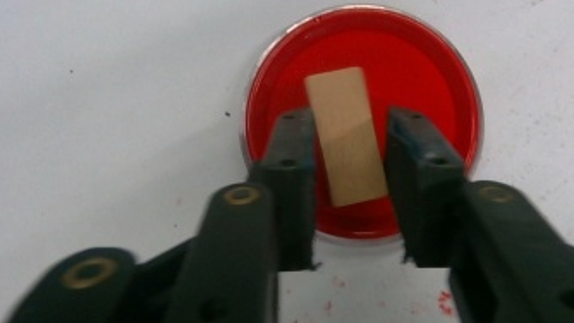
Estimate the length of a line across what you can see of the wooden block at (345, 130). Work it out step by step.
Physical span ≈ 3.6 cm
Endpoints: (332, 72), (361, 201)
Span in pixels = √((361 − 332)² + (201 − 72)²) = 132 px
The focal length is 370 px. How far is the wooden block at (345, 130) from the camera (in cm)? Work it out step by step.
Distance from the camera = focal length × physical span / span in pixels = 370 × 3.6 / 132 = 10.1 cm
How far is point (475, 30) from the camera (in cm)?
13.5
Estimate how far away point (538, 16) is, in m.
0.14
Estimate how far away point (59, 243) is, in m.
0.13
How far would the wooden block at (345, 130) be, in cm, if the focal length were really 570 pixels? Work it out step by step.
Distance from the camera = focal length × physical span / span in pixels = 570 × 3.6 / 132 = 15.5 cm
